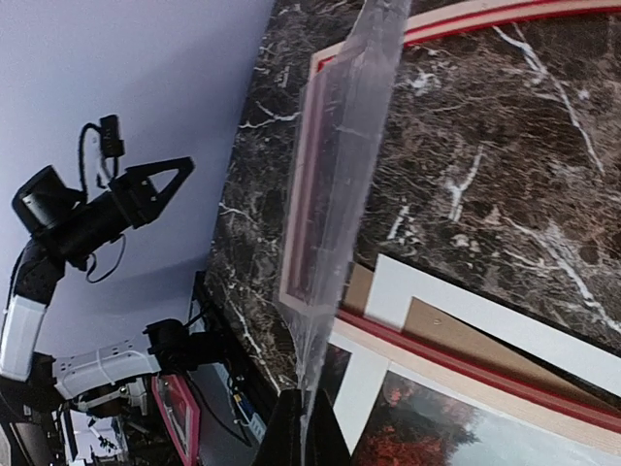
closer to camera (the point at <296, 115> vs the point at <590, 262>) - The point at <590, 262>
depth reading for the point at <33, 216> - 304 millimetres
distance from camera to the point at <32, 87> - 412 millimetres
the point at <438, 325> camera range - 267 millimetres
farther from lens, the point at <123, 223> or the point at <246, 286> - The point at <246, 286>
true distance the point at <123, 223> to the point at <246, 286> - 247 millimetres
